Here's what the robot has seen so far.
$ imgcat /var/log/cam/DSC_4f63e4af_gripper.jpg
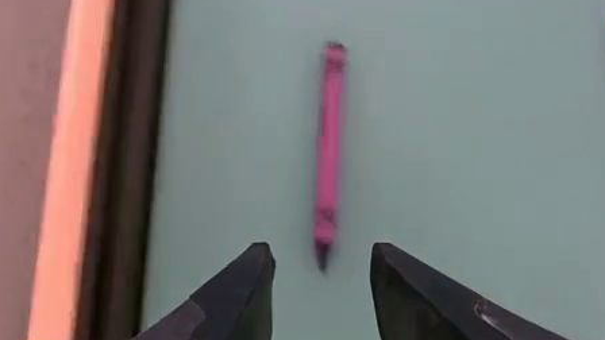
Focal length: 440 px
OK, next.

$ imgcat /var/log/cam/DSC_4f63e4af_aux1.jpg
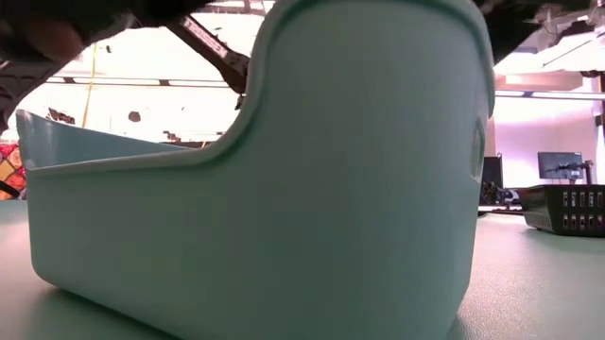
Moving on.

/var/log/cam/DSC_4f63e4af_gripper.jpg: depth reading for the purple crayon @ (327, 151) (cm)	17.8
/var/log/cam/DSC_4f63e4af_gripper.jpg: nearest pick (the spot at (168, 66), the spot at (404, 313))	spot at (404, 313)
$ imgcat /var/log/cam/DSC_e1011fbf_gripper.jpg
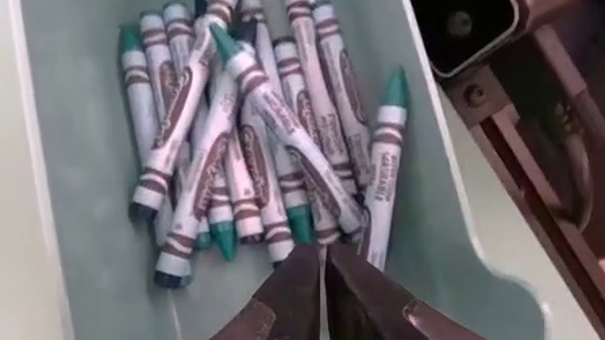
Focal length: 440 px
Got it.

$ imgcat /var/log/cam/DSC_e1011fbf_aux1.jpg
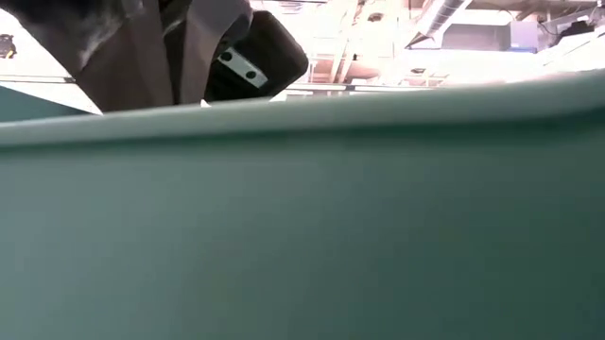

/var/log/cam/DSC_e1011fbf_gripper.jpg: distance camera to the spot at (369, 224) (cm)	14.0
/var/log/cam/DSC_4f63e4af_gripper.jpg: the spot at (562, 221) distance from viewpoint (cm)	18.0
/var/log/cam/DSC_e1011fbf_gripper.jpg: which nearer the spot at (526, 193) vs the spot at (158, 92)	spot at (158, 92)
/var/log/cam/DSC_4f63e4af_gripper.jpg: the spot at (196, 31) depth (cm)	19.1
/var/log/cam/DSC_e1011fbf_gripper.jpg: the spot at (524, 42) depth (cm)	13.6
